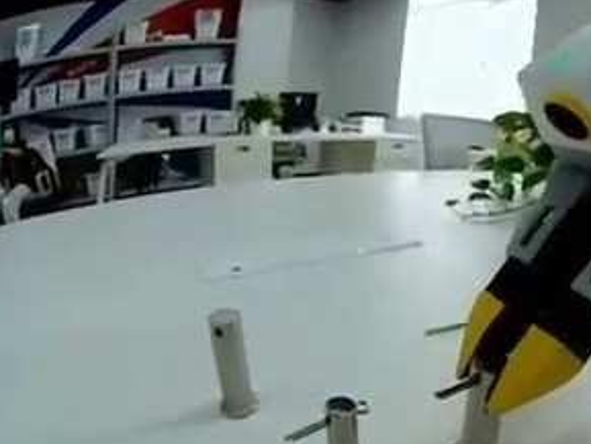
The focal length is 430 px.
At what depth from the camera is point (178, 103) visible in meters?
5.18

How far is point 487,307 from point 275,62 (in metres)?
5.88

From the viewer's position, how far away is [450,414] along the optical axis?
0.24 metres

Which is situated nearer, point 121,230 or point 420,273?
point 420,273

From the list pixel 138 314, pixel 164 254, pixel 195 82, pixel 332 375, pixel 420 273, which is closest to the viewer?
pixel 332 375

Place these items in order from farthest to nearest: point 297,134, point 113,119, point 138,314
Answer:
point 113,119 > point 297,134 > point 138,314

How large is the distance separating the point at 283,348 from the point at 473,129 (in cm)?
174.2

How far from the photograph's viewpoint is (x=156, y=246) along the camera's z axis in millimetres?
615

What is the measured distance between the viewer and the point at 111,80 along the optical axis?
15.606 feet

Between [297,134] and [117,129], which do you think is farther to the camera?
[117,129]

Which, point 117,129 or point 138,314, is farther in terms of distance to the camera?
point 117,129

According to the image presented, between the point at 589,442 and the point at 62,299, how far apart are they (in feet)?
1.71

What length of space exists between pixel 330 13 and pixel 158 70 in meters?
2.58

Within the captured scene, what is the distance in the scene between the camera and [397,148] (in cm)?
350.6

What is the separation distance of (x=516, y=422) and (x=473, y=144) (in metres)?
1.75

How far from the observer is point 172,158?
4.59 metres

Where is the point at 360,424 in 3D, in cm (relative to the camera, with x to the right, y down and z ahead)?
(3.5, 12.0, 23.7)

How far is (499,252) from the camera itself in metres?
0.54

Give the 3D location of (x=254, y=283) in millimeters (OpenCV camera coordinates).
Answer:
(-45, 64, 465)

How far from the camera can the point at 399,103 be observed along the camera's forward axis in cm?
466.9

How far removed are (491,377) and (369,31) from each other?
5.70 metres

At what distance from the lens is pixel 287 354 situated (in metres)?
0.32

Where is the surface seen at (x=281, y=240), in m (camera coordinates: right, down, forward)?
(-0.020, 0.025, 0.611)
